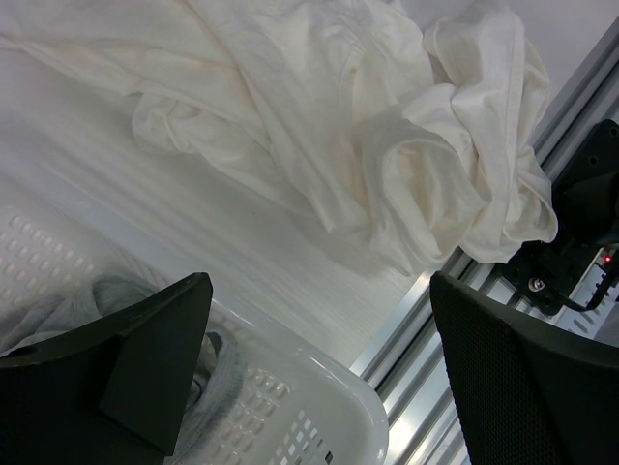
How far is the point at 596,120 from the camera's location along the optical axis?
1.250 ft

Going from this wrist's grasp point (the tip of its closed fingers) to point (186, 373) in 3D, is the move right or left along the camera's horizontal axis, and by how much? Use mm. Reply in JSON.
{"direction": "left", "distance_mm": 43}

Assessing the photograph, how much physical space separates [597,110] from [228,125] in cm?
36.8

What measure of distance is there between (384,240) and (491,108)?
157mm

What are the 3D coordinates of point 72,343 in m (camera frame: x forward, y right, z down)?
(0.080, -0.052, 0.024)

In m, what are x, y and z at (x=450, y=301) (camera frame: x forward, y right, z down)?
(0.127, 0.046, 0.023)

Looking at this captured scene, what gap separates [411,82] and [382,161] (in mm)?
133

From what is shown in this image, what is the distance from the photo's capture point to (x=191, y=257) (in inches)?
12.15

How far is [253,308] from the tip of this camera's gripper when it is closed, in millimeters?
75

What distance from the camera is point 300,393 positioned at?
0.297 meters

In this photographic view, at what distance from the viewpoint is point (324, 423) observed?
260 mm

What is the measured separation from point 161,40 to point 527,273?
1.186 feet

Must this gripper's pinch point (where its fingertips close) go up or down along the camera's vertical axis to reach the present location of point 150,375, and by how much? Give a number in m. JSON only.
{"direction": "down", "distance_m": 0.018}

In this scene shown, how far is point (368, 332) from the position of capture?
325mm

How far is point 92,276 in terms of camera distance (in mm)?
293

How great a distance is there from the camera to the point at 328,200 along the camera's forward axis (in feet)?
0.932

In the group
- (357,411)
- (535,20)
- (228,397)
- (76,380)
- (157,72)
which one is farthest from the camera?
(535,20)

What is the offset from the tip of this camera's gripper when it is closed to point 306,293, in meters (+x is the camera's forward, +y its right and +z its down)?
(0.171, -0.008, 0.031)

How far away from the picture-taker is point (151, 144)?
301 millimetres

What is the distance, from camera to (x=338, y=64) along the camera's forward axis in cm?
27.7

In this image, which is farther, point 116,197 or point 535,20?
point 535,20

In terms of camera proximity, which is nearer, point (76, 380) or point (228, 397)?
point (76, 380)

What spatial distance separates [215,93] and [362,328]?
0.226 m

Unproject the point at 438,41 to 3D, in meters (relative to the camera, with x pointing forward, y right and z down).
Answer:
(0.331, 0.110, -0.169)

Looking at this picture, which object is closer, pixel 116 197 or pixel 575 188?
pixel 116 197

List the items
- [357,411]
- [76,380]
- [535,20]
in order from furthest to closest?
[535,20] > [357,411] > [76,380]

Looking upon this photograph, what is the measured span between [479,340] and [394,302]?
0.759 ft
